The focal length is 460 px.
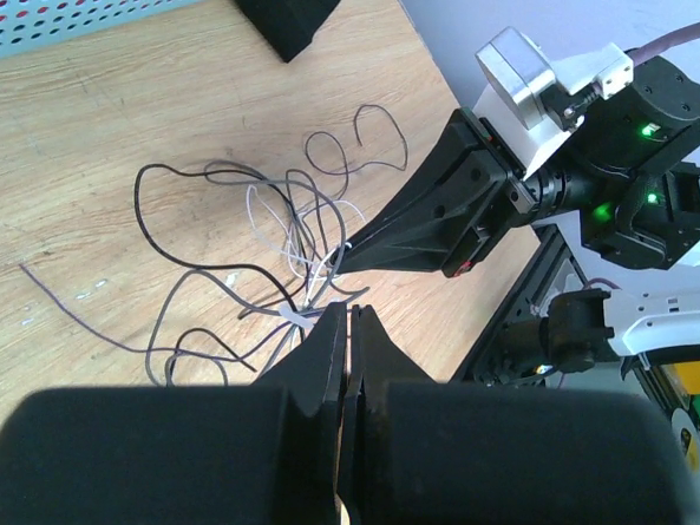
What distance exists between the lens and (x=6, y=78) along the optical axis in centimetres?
34.6

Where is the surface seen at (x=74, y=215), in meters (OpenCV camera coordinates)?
(-0.210, -0.036, 0.350)

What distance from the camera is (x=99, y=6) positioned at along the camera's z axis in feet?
1.20

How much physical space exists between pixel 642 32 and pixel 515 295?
405mm

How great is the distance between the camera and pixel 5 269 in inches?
12.29

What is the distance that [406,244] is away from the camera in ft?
1.04

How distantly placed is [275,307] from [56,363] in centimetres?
18.3

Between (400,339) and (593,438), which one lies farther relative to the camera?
(400,339)

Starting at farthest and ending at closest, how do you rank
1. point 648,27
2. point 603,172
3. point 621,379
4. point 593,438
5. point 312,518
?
point 621,379 > point 648,27 > point 603,172 > point 312,518 > point 593,438

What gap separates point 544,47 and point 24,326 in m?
0.76

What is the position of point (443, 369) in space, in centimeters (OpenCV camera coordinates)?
(11.3, 13.0, 56.1)

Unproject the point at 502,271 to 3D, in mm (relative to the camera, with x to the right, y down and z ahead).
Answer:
(231, 14, 702)

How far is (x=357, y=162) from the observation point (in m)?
0.57

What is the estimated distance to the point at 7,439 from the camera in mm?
33

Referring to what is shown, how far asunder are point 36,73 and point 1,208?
0.387 ft

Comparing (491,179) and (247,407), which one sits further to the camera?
(491,179)

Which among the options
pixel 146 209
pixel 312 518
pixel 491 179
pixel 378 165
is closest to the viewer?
pixel 312 518

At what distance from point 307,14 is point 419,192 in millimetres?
379

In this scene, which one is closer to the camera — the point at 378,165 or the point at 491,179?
the point at 491,179

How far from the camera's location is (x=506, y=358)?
622mm

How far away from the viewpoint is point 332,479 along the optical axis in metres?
0.06

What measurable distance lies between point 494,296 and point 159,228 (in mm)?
471

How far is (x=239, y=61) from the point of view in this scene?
49.5cm
